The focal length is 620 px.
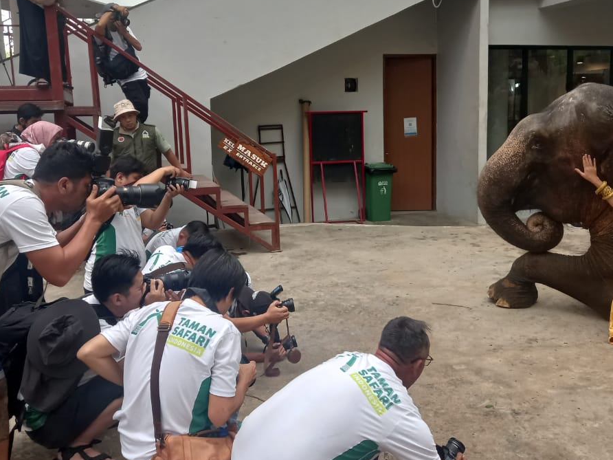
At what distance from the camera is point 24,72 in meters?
6.61

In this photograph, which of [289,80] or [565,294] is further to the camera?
[289,80]

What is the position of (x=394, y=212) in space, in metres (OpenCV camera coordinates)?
(1.59, -0.31, 11.17)

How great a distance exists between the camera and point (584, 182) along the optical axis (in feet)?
15.3

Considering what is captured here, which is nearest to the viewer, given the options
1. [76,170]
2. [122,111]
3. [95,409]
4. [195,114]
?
[76,170]

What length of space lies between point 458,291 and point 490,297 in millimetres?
348

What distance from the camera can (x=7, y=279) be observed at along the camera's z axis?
3.86 m

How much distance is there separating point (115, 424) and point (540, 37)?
29.2 ft

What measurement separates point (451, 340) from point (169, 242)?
2.20 metres

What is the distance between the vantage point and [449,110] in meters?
10.4

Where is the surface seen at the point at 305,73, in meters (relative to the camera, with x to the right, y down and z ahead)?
(-0.02, -2.68, 10.49)

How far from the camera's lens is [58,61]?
252 inches

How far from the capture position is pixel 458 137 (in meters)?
10.1

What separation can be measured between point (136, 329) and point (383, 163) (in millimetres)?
8340

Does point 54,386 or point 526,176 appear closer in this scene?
point 54,386

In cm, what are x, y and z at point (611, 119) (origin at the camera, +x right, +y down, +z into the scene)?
(223, -81, 443)

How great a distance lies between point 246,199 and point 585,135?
6.99m

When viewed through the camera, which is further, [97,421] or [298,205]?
[298,205]

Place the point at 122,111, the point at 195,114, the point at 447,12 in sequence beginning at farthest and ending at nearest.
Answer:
the point at 447,12 → the point at 195,114 → the point at 122,111

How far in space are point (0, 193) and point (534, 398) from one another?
9.66 feet

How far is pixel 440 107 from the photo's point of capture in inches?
426

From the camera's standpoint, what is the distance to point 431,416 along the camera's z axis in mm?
3384

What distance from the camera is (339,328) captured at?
475 centimetres
